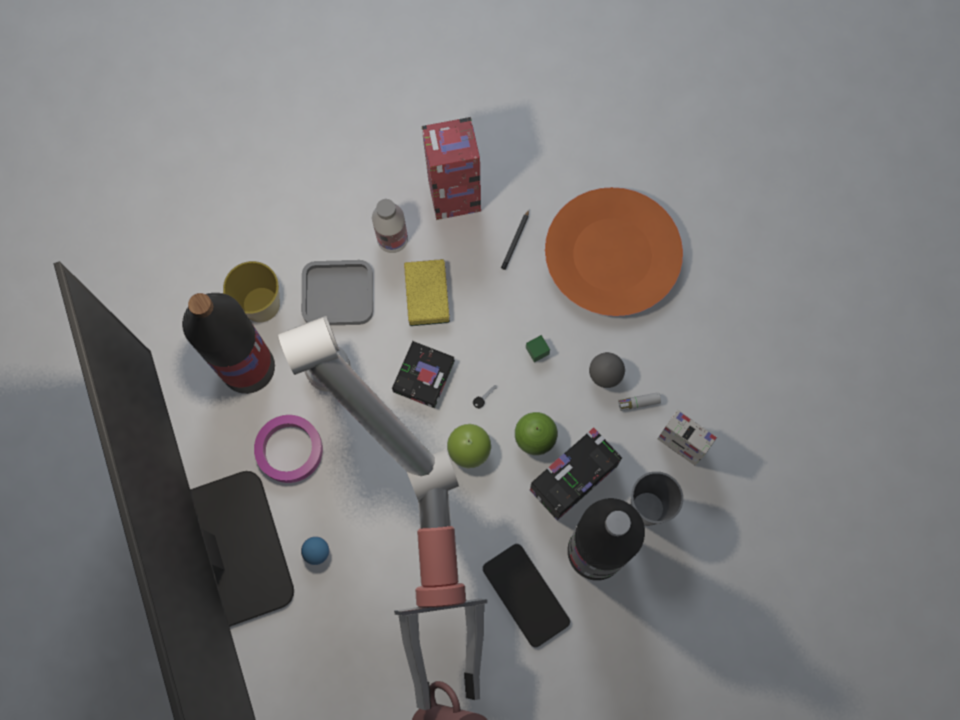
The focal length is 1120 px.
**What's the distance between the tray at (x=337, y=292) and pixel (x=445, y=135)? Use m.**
roughly 0.32 meters

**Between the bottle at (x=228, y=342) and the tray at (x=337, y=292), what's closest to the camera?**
The bottle is nearer.

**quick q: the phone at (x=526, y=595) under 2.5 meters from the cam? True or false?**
True.

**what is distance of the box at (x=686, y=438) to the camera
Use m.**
Somewhere near 1.66 meters.

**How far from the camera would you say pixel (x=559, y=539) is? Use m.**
Approximately 1.71 meters.

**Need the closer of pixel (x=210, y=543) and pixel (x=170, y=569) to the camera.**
It looks like pixel (x=170, y=569) is nearer.

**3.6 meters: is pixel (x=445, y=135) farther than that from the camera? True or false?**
False.

